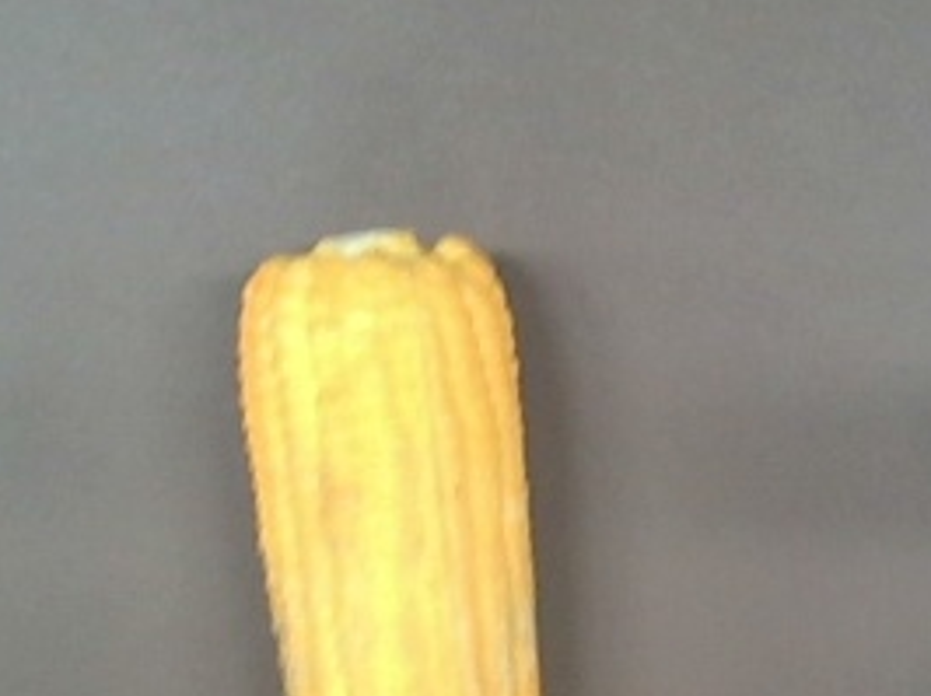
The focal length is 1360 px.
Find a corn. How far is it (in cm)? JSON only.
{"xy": [372, 337], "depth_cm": 23.2}
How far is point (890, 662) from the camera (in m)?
0.29
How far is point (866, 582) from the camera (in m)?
0.29
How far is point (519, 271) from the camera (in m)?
0.27
